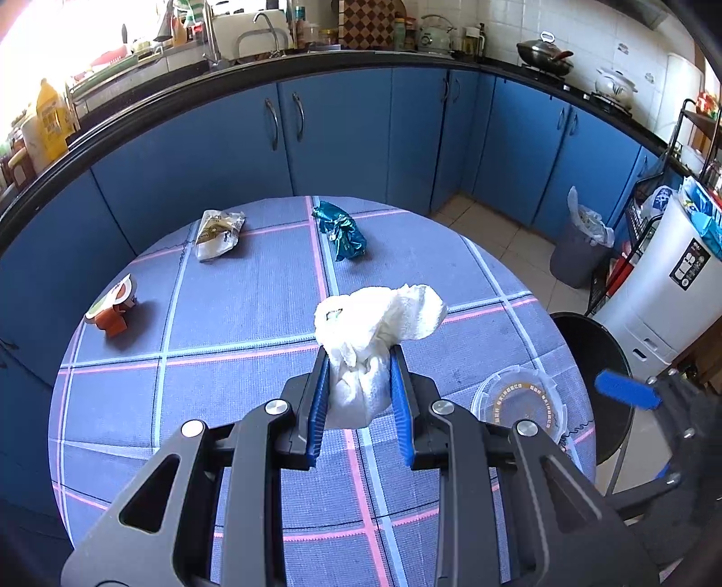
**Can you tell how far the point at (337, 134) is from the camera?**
Around 0.610 m.

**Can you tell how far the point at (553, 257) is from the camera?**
Around 1.107 m.

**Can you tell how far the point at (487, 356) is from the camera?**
Around 0.213 m.

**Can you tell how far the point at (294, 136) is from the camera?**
Around 0.522 m.

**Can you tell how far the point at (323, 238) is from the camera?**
Around 0.306 m.

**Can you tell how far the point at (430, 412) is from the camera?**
Around 0.075 m.

